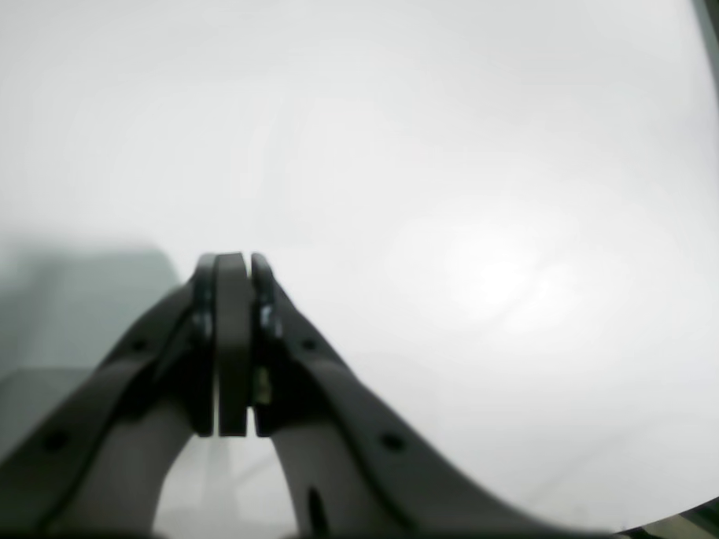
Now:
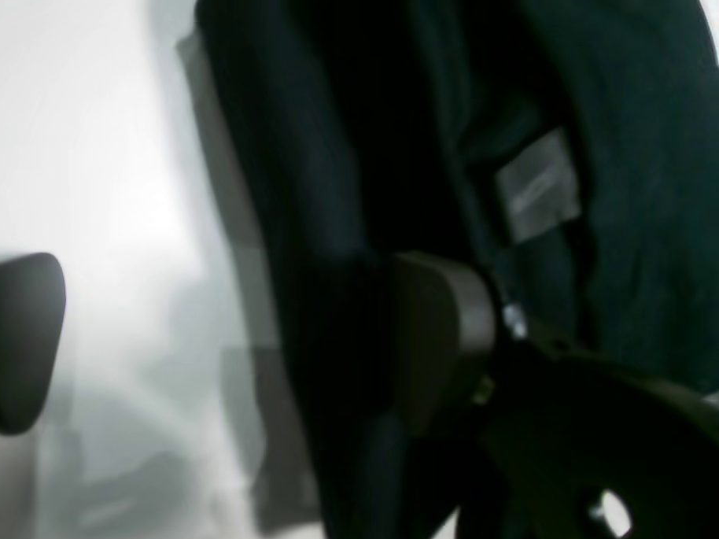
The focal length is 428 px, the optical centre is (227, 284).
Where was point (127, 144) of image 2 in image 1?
out of view
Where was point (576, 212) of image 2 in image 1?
out of view
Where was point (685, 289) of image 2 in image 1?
out of view
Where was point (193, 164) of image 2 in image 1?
out of view
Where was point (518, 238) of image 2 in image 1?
out of view
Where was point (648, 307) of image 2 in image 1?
out of view
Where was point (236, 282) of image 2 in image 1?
out of view
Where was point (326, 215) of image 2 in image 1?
out of view
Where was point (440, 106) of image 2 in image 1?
out of view
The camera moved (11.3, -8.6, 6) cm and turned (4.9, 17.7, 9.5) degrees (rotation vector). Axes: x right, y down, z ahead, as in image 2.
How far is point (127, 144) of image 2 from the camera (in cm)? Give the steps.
In image 1: out of view, so can't triangulate
Estimated depth ≈ 12.4 cm
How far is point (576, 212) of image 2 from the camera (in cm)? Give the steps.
In image 1: out of view, so can't triangulate
Estimated depth ≈ 13.3 cm
